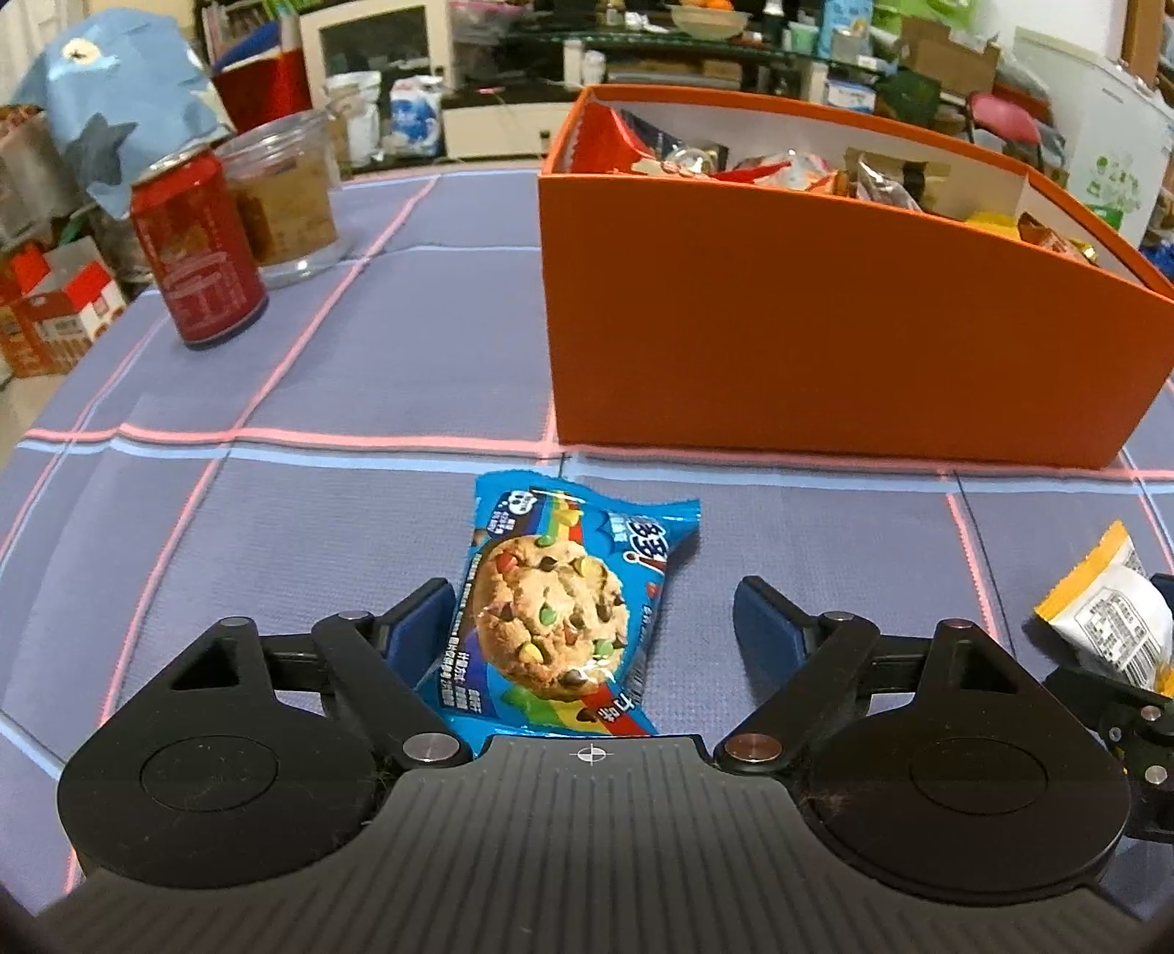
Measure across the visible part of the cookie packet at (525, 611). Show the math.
Real span ≈ 5.2 cm
Edges: (458, 597), (651, 639)
Apparent span = √((651 - 458)² + (639 - 597)²) = 198 px
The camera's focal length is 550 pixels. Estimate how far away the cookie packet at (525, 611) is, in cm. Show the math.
Depth = focal length · real span / apparent span = 550 · 5.2 / 198 = 14.4 cm
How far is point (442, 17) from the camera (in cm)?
108.9
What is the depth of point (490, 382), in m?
0.23
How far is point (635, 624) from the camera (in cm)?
13.3
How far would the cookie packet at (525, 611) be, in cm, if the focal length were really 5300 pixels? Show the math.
Depth = focal length · real span / apparent span = 5300 · 5.2 / 198 = 139.2 cm
